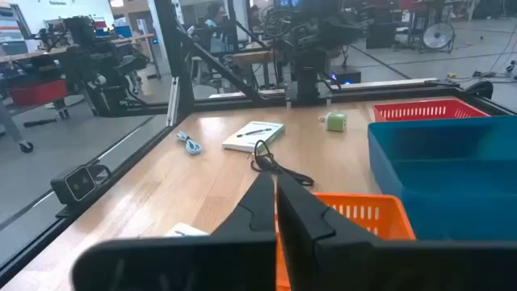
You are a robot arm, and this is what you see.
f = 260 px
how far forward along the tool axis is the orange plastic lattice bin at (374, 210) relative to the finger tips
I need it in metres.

0.13 m

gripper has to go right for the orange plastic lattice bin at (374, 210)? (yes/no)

yes

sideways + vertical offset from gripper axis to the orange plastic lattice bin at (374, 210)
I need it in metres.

right by 0.11 m, down by 0.10 m

